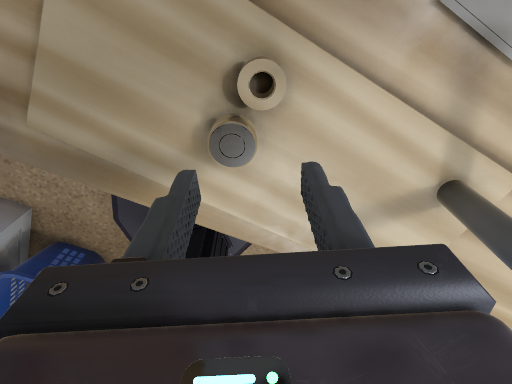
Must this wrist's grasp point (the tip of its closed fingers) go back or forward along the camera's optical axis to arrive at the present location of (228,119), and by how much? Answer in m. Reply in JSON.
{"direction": "forward", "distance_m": 0.045}

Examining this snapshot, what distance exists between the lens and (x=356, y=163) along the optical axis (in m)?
0.247

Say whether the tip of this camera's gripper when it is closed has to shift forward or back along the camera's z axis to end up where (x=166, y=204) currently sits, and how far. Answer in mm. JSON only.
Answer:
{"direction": "back", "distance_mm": 37}

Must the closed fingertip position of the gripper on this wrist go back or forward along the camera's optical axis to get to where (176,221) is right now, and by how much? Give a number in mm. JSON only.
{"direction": "back", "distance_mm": 46}

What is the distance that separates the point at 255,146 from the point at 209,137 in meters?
0.035

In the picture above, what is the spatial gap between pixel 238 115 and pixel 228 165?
0.039 metres

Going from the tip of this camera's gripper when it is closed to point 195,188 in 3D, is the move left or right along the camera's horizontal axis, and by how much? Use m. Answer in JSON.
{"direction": "left", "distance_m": 0.029}

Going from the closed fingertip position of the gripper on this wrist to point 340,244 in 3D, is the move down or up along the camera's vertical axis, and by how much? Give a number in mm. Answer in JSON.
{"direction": "down", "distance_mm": 24}

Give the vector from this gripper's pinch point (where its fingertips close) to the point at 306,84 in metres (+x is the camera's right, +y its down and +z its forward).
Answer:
(0.042, -0.075, 0.050)

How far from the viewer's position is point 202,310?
2.49 inches

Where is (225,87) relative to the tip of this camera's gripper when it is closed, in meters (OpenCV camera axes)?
(-0.019, -0.073, 0.051)

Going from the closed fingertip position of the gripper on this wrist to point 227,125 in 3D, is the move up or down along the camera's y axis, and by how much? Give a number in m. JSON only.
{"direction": "up", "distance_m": 0.042}

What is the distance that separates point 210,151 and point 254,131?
0.037 meters

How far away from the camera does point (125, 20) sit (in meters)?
0.192

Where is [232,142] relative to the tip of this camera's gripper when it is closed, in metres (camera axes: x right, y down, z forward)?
(-0.014, -0.031, 0.049)

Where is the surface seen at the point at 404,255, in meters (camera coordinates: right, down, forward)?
(0.038, 0.016, 0.074)

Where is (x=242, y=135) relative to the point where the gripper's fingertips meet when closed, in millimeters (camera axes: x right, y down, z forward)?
(-6, -35, 46)

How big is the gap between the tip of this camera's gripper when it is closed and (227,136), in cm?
6.0

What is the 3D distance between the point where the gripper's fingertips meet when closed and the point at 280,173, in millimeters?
92

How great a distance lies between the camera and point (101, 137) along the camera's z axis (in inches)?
9.18
